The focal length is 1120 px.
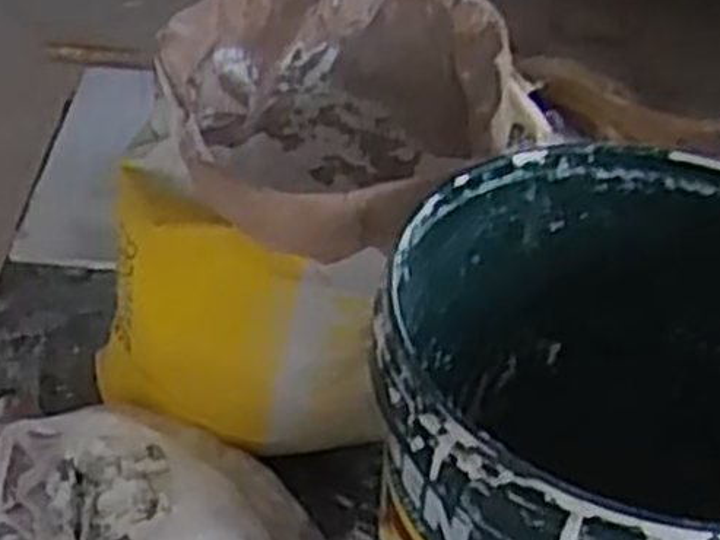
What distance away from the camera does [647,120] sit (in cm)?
138.4

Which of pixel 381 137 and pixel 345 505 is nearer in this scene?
pixel 345 505

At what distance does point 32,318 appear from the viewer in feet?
3.502

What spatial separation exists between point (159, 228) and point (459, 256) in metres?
0.228

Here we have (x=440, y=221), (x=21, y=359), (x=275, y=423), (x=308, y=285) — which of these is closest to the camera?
(x=440, y=221)

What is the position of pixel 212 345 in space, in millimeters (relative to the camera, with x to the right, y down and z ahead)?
(-116, 59, 875)

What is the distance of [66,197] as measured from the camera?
1163 mm

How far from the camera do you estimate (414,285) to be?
2.344 feet

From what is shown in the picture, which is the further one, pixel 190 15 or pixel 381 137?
pixel 381 137

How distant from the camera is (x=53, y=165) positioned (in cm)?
123.6

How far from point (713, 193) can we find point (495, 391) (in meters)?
0.224

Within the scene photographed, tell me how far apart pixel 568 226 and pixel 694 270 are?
3.59 inches

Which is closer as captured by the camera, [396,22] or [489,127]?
[489,127]

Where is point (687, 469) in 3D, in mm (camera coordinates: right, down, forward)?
(236, 145, 839)

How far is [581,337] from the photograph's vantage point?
0.871 m

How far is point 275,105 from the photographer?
1.000m

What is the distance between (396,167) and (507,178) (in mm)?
287

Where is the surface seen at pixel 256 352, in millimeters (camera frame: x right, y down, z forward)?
(-80, 64, 861)

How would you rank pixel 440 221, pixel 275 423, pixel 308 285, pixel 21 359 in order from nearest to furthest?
pixel 440 221, pixel 308 285, pixel 275 423, pixel 21 359

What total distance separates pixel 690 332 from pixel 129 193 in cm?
42.7

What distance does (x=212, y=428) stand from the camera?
2.992 ft

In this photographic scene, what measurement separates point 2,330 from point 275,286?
1.211 ft

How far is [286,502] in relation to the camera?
2.842 feet
